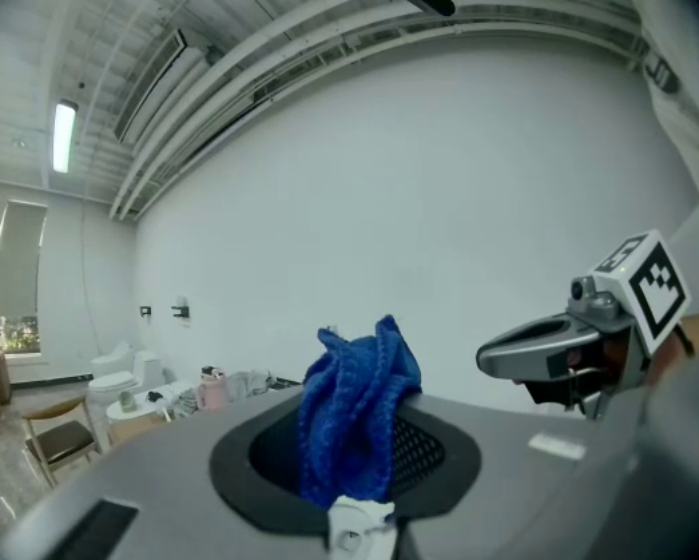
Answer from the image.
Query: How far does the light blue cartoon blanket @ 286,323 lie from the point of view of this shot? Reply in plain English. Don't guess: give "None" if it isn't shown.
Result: None
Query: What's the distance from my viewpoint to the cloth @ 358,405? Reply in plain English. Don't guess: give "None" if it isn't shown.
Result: Measured from the camera, the cloth @ 358,405 is 8.3 centimeters away.
